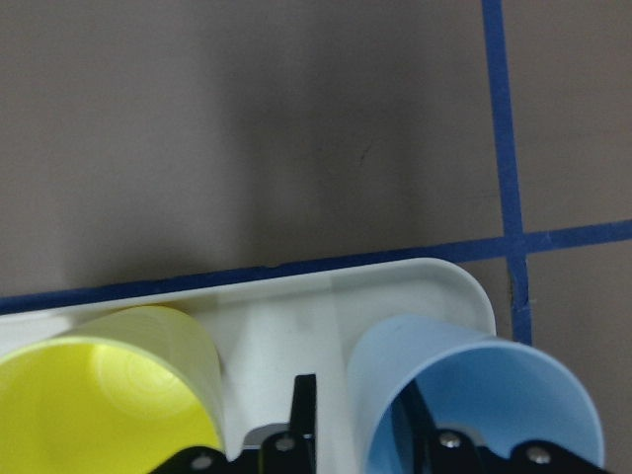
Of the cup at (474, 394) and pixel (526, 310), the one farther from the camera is pixel (526, 310).
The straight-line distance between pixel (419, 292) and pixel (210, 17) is 0.157 m.
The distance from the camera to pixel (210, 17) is 0.201 m.
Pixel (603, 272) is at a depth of 0.234 m.
